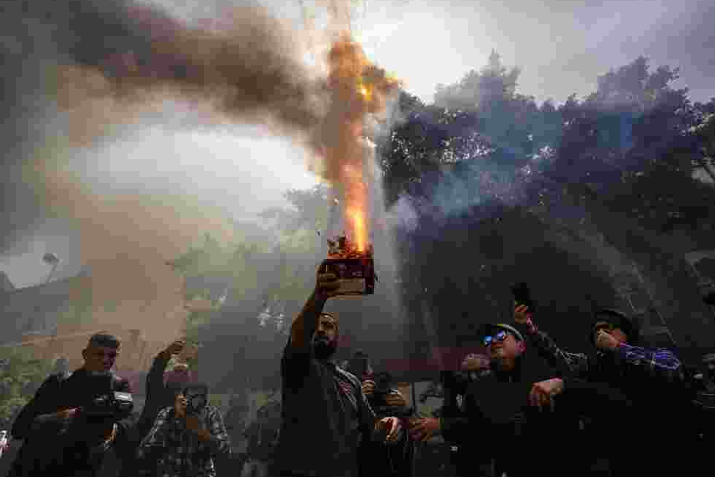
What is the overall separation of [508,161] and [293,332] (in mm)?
18389

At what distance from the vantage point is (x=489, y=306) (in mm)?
18215

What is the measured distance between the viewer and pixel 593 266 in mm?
19006

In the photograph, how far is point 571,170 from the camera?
57.3 feet

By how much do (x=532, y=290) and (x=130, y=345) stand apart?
42.4 metres

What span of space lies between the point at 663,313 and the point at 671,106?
12.5 m

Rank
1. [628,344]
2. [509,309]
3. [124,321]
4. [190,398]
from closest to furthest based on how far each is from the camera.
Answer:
[628,344] < [190,398] < [509,309] < [124,321]

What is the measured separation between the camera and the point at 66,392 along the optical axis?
473 centimetres

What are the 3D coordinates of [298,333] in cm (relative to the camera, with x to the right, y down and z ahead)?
(-49, 79, 274)

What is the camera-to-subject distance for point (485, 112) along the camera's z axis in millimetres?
18318

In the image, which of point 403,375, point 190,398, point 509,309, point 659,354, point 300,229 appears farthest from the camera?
point 300,229

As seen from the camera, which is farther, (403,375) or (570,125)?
(403,375)

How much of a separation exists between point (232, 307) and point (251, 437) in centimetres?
1335

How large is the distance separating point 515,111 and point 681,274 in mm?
15155

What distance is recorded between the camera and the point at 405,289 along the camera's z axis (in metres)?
21.2

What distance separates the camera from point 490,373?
4.68m

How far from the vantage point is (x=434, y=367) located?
800 inches

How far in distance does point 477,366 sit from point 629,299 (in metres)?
21.0

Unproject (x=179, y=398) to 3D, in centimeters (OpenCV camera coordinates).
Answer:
(-310, 278, 577)

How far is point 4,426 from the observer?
61.9ft

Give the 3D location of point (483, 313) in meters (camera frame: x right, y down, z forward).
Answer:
(7.17, 4.26, 18.44)

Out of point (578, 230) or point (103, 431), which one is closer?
point (103, 431)

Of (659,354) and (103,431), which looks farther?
(103,431)
